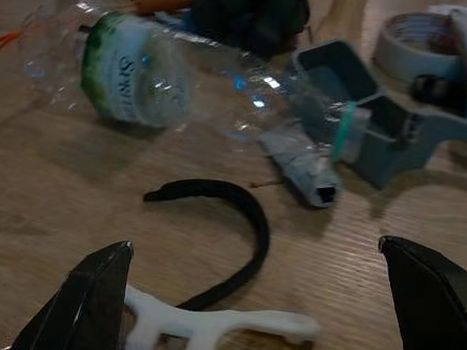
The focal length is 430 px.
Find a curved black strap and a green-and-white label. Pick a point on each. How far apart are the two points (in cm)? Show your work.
Curved black strap: pixel (261, 234), depth ≈ 24.1 cm
Green-and-white label: pixel (148, 76), depth ≈ 27.9 cm
Offset across the image ≈ 12.2 cm
Depth offset = 27.9 - 24.1 = 3.8 cm
Straight-line distance = √(offset across the image² + depth offset²) = √(12.2² + 3.8²) = 12.8 cm
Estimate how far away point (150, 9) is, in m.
0.478
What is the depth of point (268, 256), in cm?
23.6
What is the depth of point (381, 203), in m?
0.265
